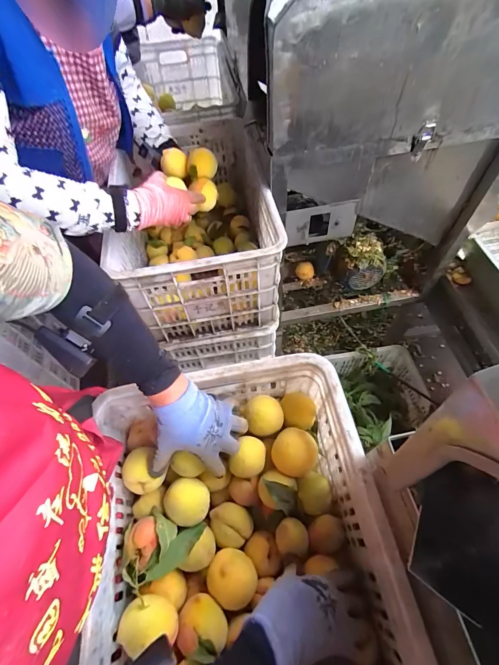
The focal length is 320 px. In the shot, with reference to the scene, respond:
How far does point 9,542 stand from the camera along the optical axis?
183 mm

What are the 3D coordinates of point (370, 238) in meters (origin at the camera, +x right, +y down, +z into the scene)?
(0.415, -0.325, 1.109)

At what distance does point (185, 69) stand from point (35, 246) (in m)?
1.204

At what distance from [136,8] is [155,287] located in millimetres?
749

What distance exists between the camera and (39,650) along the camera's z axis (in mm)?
203

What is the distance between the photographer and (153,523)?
437 mm

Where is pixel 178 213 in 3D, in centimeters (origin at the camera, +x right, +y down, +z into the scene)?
(-14.0, -23.5, 63.5)

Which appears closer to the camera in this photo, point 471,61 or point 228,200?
point 471,61

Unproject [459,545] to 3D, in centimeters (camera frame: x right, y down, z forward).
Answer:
(19.0, 19.2, 29.1)

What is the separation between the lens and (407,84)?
582 mm

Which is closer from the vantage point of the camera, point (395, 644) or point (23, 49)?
point (395, 644)

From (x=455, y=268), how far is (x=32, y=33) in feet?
4.082

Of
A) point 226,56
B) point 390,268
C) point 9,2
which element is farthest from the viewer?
point 390,268

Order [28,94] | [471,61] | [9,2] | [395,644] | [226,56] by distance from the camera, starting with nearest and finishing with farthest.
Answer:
[395,644]
[9,2]
[28,94]
[471,61]
[226,56]

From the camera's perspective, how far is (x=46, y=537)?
0.682 ft

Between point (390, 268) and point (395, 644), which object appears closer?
point (395, 644)

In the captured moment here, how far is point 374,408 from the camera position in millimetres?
1352

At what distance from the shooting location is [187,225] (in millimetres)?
940

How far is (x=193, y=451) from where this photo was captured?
1.451 ft

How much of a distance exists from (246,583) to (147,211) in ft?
1.971

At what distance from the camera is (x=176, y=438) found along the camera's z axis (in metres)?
0.426

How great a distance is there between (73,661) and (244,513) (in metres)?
0.260

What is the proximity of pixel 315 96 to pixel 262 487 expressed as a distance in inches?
26.53
